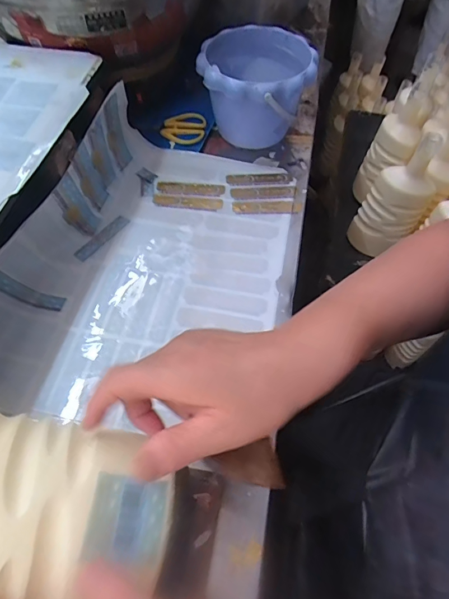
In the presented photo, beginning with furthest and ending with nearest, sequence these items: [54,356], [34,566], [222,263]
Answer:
[222,263]
[54,356]
[34,566]

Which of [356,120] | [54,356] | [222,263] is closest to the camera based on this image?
[54,356]

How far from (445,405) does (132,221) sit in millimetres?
414

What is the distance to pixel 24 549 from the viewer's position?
0.22m

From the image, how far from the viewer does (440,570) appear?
212 mm

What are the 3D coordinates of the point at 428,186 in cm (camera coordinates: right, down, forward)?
(35.6, -19.7, 70.2)

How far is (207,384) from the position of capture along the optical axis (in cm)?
23.7

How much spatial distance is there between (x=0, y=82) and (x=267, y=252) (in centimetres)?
36.2

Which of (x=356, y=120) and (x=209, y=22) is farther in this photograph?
(x=356, y=120)

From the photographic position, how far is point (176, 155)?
0.59 meters

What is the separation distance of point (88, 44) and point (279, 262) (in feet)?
1.14

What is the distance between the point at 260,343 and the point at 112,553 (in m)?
0.15

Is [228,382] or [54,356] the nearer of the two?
[228,382]

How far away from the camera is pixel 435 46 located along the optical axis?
206.1cm

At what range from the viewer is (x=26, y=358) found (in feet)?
1.38

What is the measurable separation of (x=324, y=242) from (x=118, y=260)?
686 millimetres

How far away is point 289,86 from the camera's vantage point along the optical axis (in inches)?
19.72

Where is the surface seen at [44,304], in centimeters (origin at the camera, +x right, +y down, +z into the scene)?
(-20.3, 0.6, 45.2)

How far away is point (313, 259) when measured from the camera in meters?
1.07

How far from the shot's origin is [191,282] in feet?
1.54

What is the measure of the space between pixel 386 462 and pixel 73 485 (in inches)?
7.56

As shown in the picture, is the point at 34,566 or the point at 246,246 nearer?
the point at 34,566

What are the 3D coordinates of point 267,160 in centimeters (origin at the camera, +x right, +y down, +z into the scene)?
(6.3, -20.5, 59.1)
